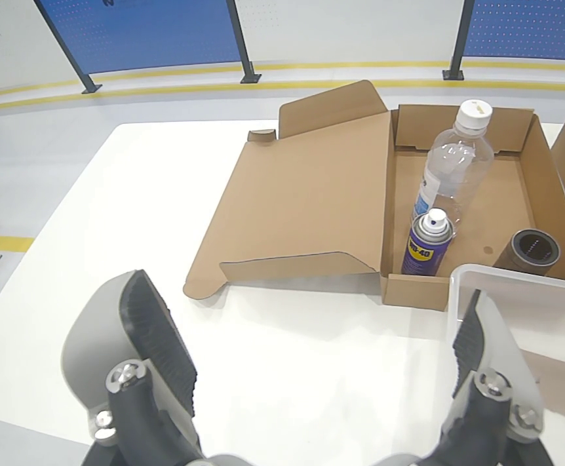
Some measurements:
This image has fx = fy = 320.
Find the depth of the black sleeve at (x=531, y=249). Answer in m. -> 0.323
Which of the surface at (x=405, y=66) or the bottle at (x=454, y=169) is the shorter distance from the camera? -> bottle at (x=454, y=169)
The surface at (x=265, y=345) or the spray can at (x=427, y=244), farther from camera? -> surface at (x=265, y=345)
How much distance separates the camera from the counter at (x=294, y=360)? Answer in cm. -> 35.3
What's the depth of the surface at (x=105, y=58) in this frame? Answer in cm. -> 274.5
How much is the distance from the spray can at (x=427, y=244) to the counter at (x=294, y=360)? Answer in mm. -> 197
